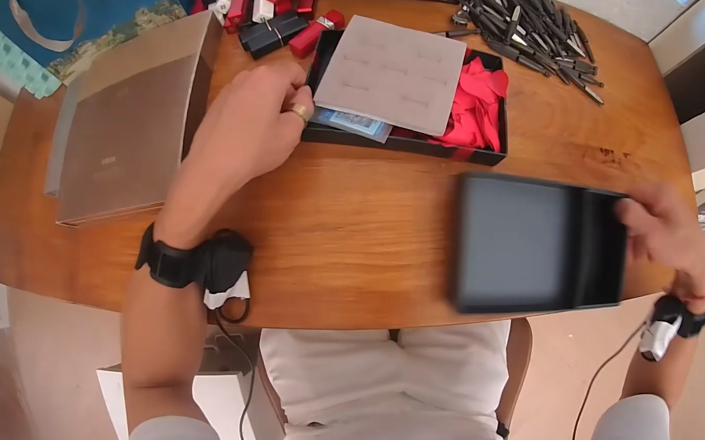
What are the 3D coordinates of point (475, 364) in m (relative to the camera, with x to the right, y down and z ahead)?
(0.187, 0.226, 0.422)

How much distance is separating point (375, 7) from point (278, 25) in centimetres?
13.7

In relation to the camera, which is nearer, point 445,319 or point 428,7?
point 445,319

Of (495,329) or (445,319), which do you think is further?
(495,329)

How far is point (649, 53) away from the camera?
1.132ft

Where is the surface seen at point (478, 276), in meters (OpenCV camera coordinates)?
(0.115, 0.052, 0.268)

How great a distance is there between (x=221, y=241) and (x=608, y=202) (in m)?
0.374

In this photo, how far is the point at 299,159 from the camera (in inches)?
12.59

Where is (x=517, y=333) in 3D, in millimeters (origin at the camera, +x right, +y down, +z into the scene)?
(316, 221, 520)

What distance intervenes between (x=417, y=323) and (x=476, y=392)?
25.2cm

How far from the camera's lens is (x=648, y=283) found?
0.755 ft

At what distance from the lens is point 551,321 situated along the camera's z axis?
0.918 meters

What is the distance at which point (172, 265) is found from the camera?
0.709 ft

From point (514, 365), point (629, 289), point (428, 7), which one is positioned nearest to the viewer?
point (629, 289)

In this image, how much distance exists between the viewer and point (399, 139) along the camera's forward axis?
0.276 m

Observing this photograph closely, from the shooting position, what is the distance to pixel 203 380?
1.467 feet

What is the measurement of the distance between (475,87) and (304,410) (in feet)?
1.665

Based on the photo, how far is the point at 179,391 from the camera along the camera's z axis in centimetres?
25.1

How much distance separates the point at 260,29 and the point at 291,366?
18.86 inches

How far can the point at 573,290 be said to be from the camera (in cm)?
24.3

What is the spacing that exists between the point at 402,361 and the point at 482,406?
0.515ft

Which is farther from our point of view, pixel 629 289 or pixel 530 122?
pixel 530 122

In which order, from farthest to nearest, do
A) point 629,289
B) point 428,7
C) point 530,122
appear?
point 428,7, point 530,122, point 629,289
